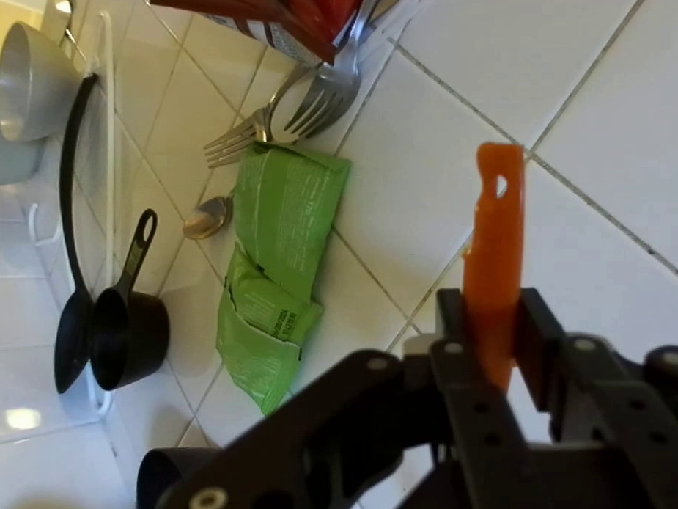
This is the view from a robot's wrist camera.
Query: checking depth order, pixel 659,23 or pixel 127,293 nearer the camera?
Result: pixel 659,23
Query: Based on this photo, what's the distance between pixel 677,156 and pixel 324,258? In inches, please.
Result: 8.5
Query: Pixel 677,156 or pixel 319,302: which one is nearer the camera?
Result: pixel 677,156
Query: Work out how far pixel 91,12 is from the camera's viewpoint. In inches, please.
Result: 25.8
Query: Estimate, in the real 3D scene, the distance from pixel 91,12 to pixel 319,302. In inches, please.
Result: 19.9
Query: depth of pixel 360,288
In inches, please.
Result: 13.2
Query: I'd like the distance from the camera to pixel 324,258. In inches, please.
Result: 14.2
